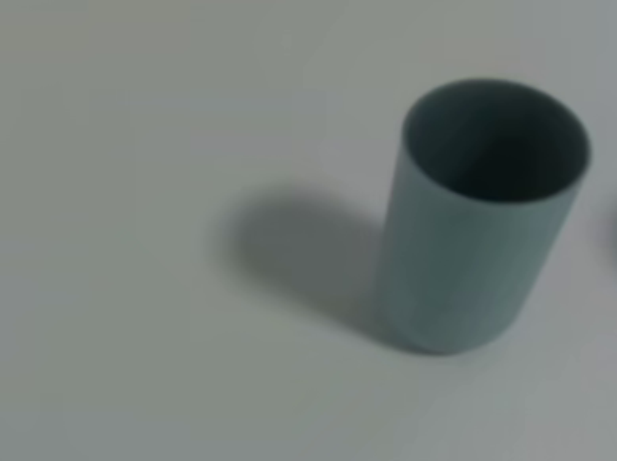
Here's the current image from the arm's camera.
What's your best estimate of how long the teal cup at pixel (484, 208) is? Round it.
It measures roughly 11 centimetres.
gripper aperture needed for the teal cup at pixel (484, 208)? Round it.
About 6 centimetres across.
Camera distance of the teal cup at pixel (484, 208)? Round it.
It's roughly 34 centimetres from the lens.
